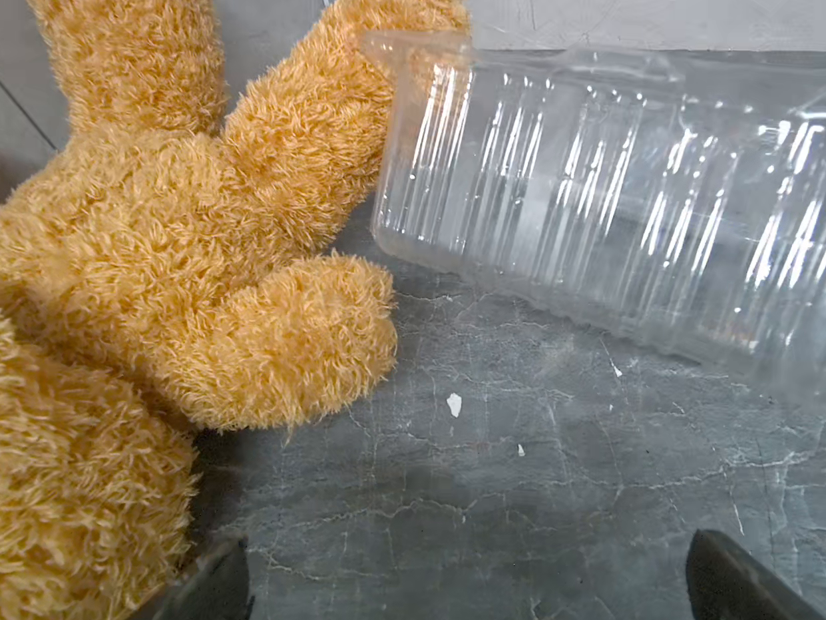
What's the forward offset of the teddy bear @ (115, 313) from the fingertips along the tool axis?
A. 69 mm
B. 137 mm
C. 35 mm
A
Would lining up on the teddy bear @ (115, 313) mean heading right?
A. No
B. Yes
A
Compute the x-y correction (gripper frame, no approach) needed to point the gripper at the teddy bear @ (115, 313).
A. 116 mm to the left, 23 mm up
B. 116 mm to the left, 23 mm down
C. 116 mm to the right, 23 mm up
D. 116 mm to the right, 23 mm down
A
